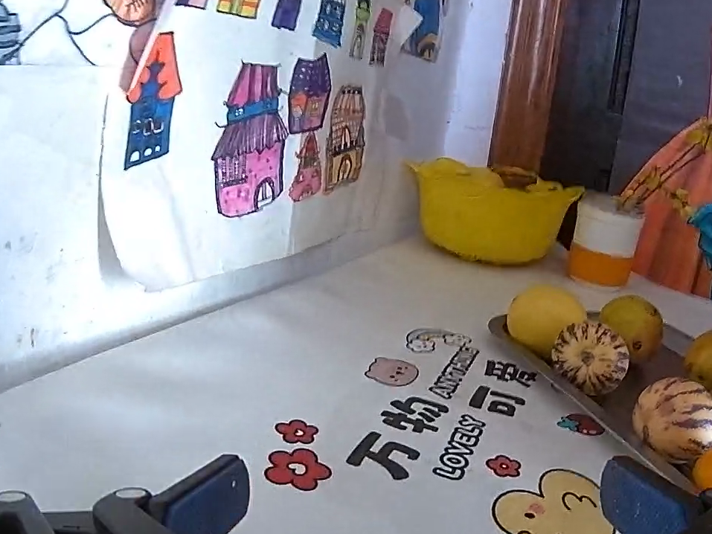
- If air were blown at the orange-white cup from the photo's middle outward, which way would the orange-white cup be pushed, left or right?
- right
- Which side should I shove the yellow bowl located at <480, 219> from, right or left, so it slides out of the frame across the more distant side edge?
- right
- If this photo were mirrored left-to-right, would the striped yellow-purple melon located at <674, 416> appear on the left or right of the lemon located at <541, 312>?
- left
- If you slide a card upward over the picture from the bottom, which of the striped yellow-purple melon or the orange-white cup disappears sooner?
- the striped yellow-purple melon
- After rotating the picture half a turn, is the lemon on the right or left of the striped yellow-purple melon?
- right
